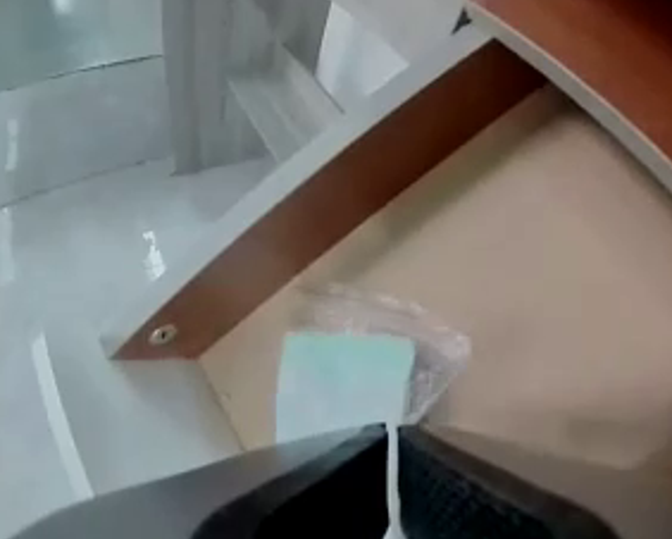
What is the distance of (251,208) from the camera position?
12.5 cm

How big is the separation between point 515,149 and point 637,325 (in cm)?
9.0

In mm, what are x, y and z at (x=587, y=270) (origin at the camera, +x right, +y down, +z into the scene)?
(99, 2, 122)

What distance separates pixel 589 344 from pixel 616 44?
10.9cm

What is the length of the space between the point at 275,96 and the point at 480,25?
708mm

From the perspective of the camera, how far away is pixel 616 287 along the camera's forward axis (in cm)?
11.6

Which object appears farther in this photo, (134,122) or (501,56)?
(134,122)

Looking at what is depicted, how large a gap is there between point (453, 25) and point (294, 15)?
2.416ft

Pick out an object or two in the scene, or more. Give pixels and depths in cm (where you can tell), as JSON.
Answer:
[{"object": "pale teal card", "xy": [341, 378]}, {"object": "open desk drawer", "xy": [318, 227], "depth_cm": 14.9}]

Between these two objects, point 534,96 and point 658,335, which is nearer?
point 658,335

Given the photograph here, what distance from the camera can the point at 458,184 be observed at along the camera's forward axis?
14.8cm

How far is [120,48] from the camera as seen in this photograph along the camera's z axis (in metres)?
0.698

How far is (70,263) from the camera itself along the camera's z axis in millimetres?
737

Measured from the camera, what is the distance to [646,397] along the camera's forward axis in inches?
4.23

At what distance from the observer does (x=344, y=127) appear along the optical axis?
0.114 m

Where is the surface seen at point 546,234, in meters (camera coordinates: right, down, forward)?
(0.085, -0.013, 0.130)

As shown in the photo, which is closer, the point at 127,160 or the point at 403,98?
the point at 403,98

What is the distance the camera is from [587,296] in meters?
0.121
